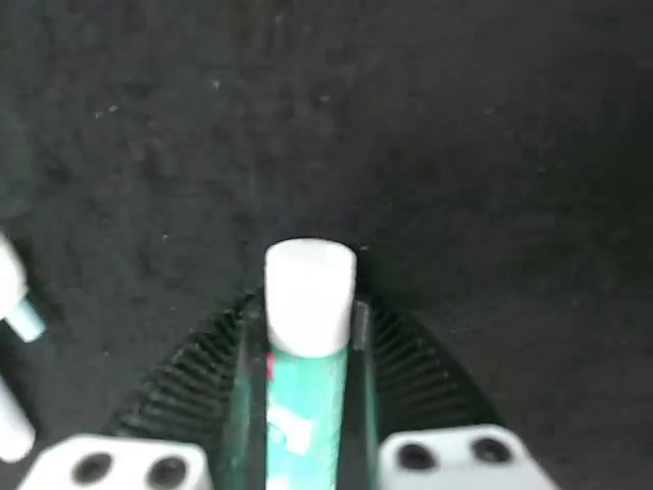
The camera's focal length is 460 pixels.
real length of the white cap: 1.2 inches
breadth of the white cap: 0.9 inches
